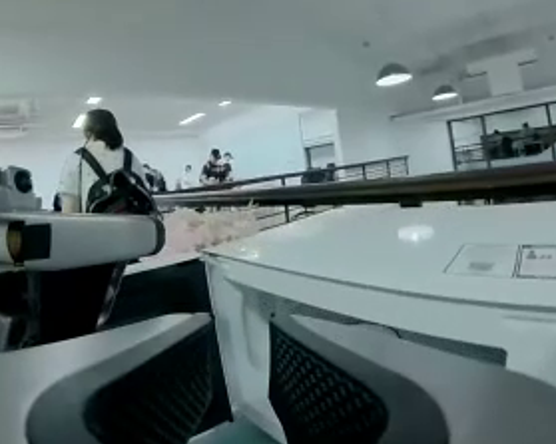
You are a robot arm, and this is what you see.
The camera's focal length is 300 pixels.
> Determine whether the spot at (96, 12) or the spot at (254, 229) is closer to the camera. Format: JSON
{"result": "spot at (254, 229)"}
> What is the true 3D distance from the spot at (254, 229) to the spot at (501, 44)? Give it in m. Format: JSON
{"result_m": 7.26}
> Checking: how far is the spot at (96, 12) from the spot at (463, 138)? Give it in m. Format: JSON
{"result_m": 7.14}
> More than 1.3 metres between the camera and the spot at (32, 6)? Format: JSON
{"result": true}
